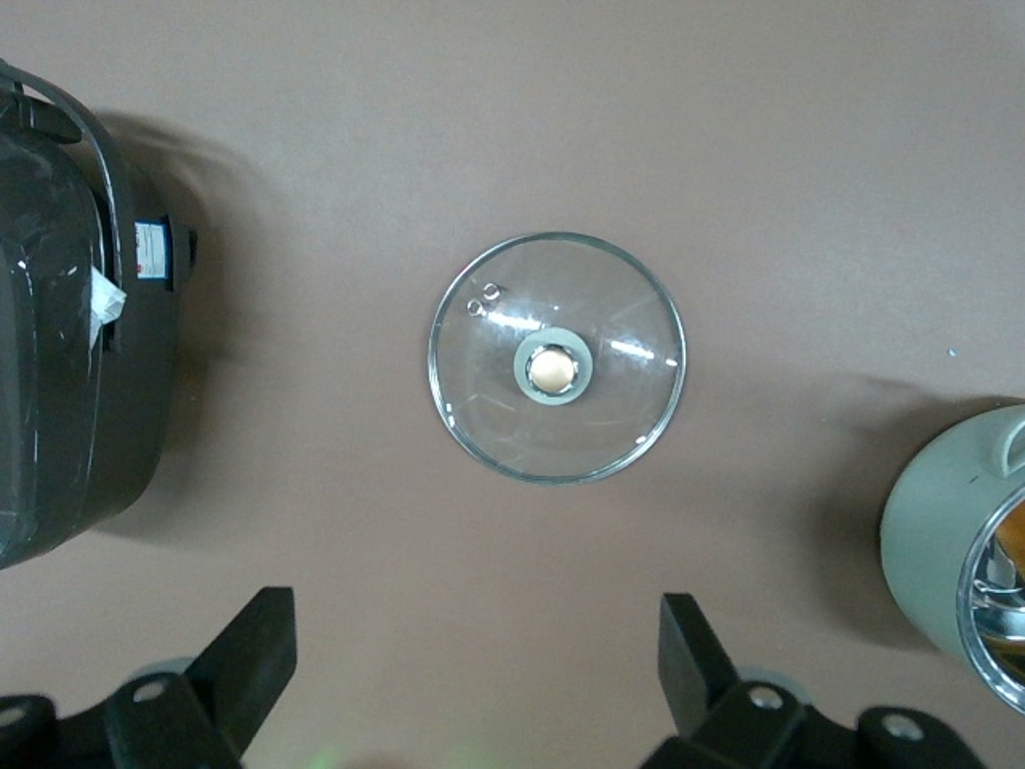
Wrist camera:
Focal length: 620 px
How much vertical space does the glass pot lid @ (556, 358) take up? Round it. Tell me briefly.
The glass pot lid @ (556, 358) rises 0.06 metres from the tabletop.
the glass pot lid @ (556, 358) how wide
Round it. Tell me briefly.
Width-wise, the glass pot lid @ (556, 358) comes in at 0.24 metres.
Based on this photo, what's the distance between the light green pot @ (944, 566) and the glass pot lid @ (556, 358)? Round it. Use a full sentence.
Measured point to point, the light green pot @ (944, 566) and the glass pot lid @ (556, 358) are 0.35 metres apart.
